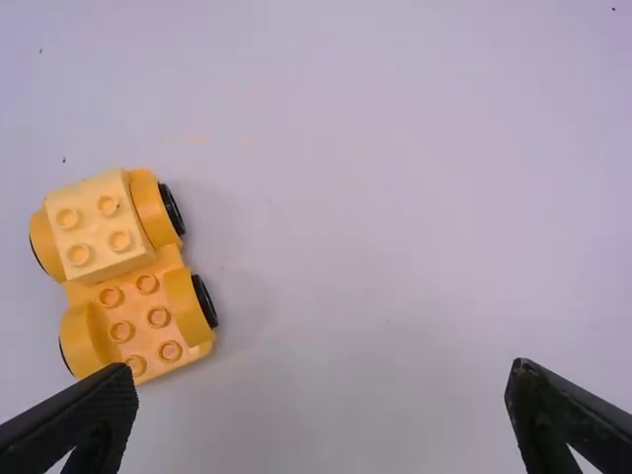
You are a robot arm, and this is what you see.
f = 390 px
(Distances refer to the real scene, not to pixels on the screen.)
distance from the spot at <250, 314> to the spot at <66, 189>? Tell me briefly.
About 9.9 cm, straight-line.
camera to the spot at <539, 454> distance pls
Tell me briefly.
Roughly 8.1 cm from the viewpoint.
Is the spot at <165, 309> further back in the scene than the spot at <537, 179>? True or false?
False
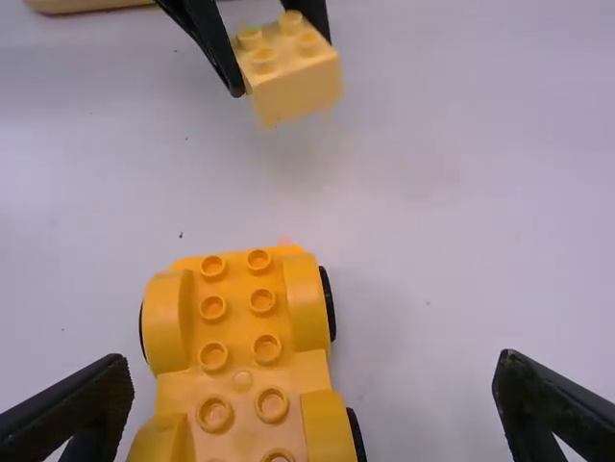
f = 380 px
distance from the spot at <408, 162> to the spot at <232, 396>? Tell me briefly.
About 14.1 cm, straight-line.
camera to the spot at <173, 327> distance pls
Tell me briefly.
Roughly 11.1 cm from the viewpoint.
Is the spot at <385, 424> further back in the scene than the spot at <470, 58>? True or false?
False
